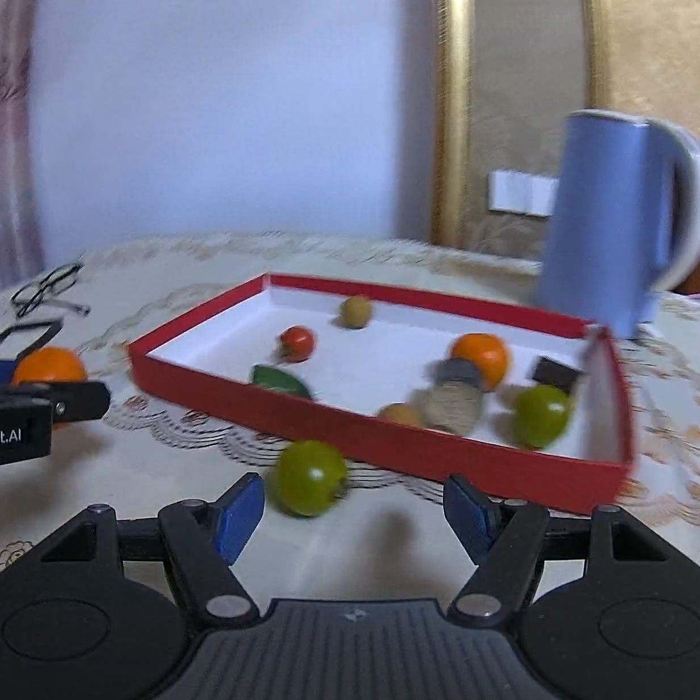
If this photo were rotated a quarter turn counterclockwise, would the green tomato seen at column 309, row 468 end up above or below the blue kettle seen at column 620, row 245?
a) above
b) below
b)
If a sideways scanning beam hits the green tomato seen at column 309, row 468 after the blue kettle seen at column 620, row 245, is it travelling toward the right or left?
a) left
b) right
a)
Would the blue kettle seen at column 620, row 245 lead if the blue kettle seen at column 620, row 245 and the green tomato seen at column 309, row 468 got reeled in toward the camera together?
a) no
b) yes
a)
